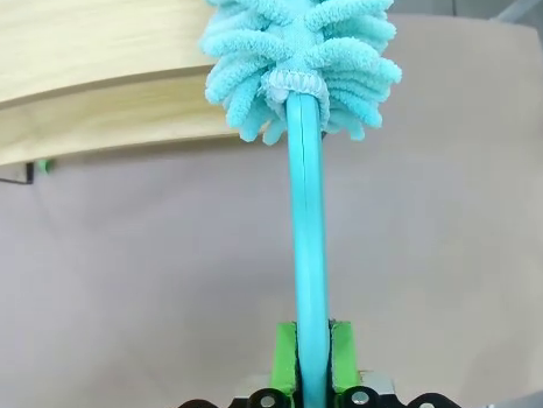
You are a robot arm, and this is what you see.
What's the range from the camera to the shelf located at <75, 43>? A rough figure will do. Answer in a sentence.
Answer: The shelf located at <75, 43> sits about 8 inches away.
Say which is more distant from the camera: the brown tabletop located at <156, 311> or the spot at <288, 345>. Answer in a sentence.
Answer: The brown tabletop located at <156, 311>, it's more distant.
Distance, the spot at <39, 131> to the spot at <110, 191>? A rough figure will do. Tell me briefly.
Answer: Around 7 inches, point to point.
